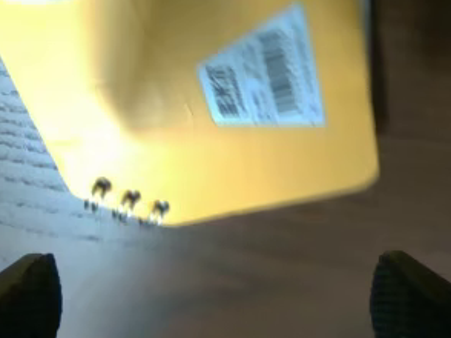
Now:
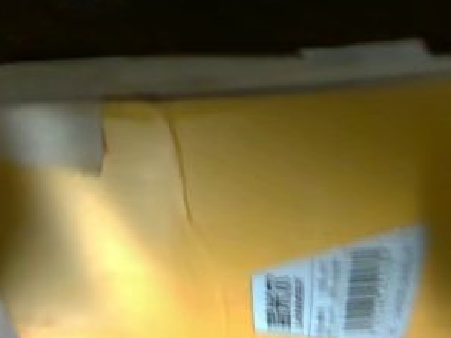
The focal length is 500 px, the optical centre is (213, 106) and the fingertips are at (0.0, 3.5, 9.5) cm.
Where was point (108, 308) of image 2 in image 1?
[103, 119]
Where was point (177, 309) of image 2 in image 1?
[153, 110]
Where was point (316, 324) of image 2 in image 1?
[256, 110]
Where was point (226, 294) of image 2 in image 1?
[183, 89]
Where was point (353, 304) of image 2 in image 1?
[276, 85]
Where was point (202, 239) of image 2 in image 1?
[156, 42]
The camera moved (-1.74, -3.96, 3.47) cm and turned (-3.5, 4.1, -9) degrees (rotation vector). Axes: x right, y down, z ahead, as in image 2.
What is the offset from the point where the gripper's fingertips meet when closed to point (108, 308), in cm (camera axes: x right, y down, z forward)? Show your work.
In image 1: (103, 119)
Lens distortion: small
Corrected for the turn = (103, 119) rotated by (3.5, -4.1, 9) degrees = (67, 68)
Shift in y = 68 − 308 = -240 px
Pixels from centre = 68 − 106 = -38 px
Depth = (focal length × move down − pixels from centre × move ahead) ÷ shift = (500 × (-3.96) − (-38) × 3.47) ÷ (-240) = (-1980 − (-131.86)) ÷ (-240) = -1848.14 ÷ (-240) = 7.7 cm
Right of the camera = (x − centre x) × depth ÷ focal length = (108 − 213) × 7.7 ÷ 500 = -1.6 cm
Down from the camera = (y − centre y) × depth ÷ focal length = (308 − 106) × 7.7 ÷ 500 = 3.1 cm
From the fingertips = (right, down, depth) − fingertips = (-1.6, 3.1, 7.7) − (0.0, 3.5, 9.5) = (-1.6, -0.4, -1.8) cm
If I closed now, would that point be between the fingertips? maybe
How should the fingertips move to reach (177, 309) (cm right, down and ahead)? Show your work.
In image 1: (153, 110)
Lens distortion: small
Corrected for the turn = (153, 110) rotated by (3.5, -4.1, 9) degrees = (119, 67)
Shift in y = 67 − 309 = -242 px
Pixels from centre = 67 − 106 = -39 px
Depth = (focal length × move down − pixels from centre × move ahead) ÷ shift = (500 × (-3.96) − (-39) × 3.47) ÷ (-242) = (-1980 − (-135.33)) ÷ (-242) = -1844.67 ÷ (-242) = 7.6 cm
Right of the camera = (x − centre x) × depth ÷ focal length = (177 − 213) × 7.6 ÷ 500 = -0.5 cm
Down from the camera = (y − centre y) × depth ÷ focal length = (309 − 106) × 7.6 ÷ 500 = 3.1 cm
From the fingertips = (right, down, depth) − fingertips = (-0.5, 3.1, 7.6) − (0.0, 3.5, 9.5) = (-0.5, -0.4, -1.9) cm
If I closed now, would that point be between the fingertips? maybe
